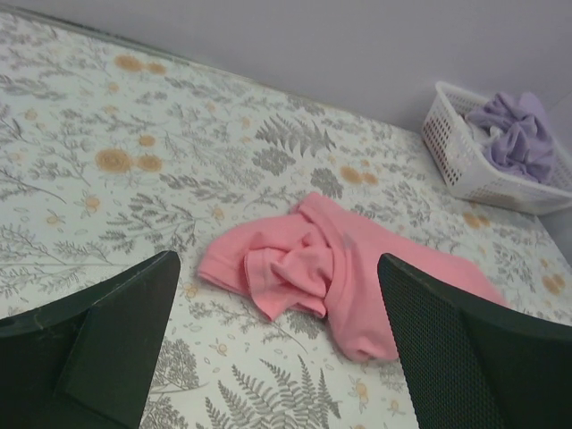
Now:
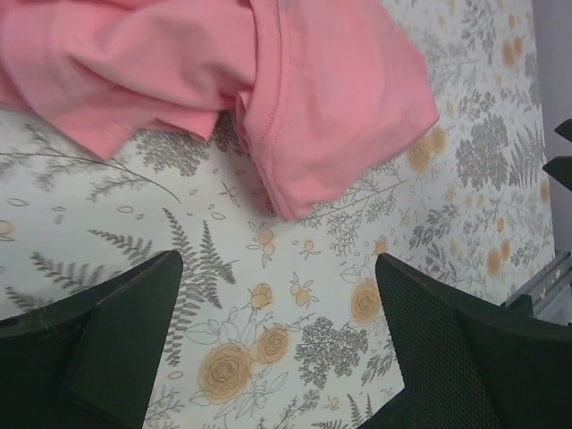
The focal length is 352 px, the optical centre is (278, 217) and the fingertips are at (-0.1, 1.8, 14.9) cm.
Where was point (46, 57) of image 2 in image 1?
[263, 264]
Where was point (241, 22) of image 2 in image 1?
[328, 254]
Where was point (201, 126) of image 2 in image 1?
[320, 307]
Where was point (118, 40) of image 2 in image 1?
[286, 261]
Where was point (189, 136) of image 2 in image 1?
[314, 315]
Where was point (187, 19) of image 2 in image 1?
[312, 252]
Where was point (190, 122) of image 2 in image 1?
[315, 305]
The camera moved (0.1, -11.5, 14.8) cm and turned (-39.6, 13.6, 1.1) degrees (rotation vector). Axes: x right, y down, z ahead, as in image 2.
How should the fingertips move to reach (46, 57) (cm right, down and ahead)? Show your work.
Same point in image 1: (263, 264)
Lens distortion: small
With the camera's turn undone = (263, 264) rotated by (39.6, -13.6, -1.1) degrees = (161, -7)
Parallax in x = 161 - 46 = 115 px
Pixels from centre = 161 - 278 = -117 px
Depth = (focal length · move right - pixels from centre · move ahead) / parallax = (352 · 0.1 - (-117) · 14.8) / 115 = (35.2 - (-1731.6)) / 115 = 1766.8 / 115 = 15.4 cm
Right of the camera ≈ -10.3 cm
Down from the camera ≈ -7.1 cm
Offset = (right, down, depth) - fingertips = (-10.3, -7.1, 15.4) - (-0.1, 1.8, 14.9) = (-10.2, -8.9, 0.5) cm
Is that point where the fingertips would close? no
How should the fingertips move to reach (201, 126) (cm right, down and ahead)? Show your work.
Same point in image 1: (320, 307)
Lens distortion: small
With the camera's turn undone = (320, 307) rotated by (39.6, -13.6, -1.1) degrees = (232, 50)
Parallax in y = 50 - 126 = -76 px
Pixels from centre = 50 - 217 = -167 px
Depth = (focal length · move down - pixels from centre · move ahead) / parallax = (352 · (-11.5) - (-167) · 14.8) / (-76) = (-4048 - (-2471.6)) / (-76) = -1576.4 / (-76) = 20.7 cm
Right of the camera = (x - centre x) · depth / focal length = (201 - 278) · 20.7 / 352 = -4.5 cm
Down from the camera = (y - centre y) · depth / focal length = (126 - 217) · 20.7 / 352 = -5.4 cm
Offset = (right, down, depth) - fingertips = (-4.5, -5.4, 20.7) - (-0.1, 1.8, 14.9) = (-4.4, -7.2, 5.8) cm
Is that point where the fingertips would close? no
